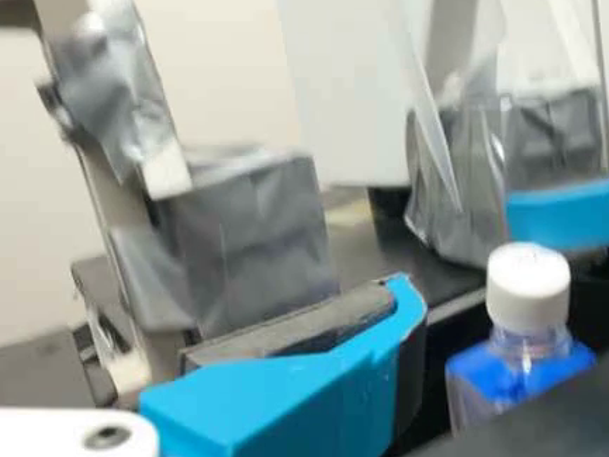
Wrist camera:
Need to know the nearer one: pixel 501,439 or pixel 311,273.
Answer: Comparing how far pixel 501,439 and pixel 311,273 are from the camera, the nearer is pixel 501,439.
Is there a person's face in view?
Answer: No, no face is visible.
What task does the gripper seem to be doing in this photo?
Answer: It isn't clear, but the gripper is near a capped bottle, so it may be about to handle it.
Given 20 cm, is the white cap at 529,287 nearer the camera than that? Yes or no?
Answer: No
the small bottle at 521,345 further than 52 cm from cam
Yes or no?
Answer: No
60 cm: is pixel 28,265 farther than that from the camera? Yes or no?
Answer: Yes
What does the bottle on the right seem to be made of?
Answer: It seems to be made of clear plastic.
